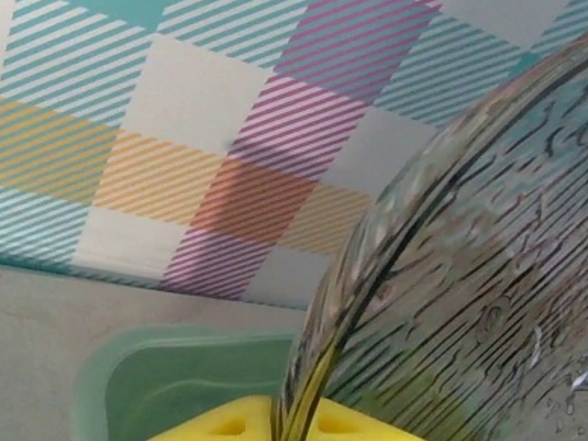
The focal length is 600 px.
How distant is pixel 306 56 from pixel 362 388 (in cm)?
34.8

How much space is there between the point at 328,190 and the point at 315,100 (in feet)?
0.327

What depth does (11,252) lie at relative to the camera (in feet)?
1.713

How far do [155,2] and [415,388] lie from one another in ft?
1.079

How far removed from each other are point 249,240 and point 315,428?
1.591ft

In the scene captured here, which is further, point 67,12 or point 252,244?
point 252,244

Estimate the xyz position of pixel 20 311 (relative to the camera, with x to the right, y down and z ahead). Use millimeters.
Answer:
(-229, 76, 490)

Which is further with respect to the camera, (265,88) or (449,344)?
(265,88)

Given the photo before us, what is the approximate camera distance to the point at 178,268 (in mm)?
578

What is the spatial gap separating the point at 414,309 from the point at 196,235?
45.2 cm

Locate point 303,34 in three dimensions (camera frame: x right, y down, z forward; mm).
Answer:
(7, -130, 413)

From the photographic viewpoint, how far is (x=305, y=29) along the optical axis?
410 mm

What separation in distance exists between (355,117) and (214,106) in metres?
0.113

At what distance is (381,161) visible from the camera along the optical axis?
0.516m

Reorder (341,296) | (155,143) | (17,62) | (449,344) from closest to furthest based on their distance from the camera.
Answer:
(341,296) < (449,344) < (17,62) < (155,143)

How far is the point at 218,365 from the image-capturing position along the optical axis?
35.5 centimetres

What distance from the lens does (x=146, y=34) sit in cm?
39.2

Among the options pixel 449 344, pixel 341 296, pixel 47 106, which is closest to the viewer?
pixel 341 296

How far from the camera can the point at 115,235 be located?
53.0 centimetres

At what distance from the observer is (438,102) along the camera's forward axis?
0.478m

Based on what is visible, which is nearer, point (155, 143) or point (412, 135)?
point (155, 143)

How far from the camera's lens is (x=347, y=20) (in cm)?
41.0

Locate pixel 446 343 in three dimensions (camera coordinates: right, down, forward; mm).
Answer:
(31, 25, 122)
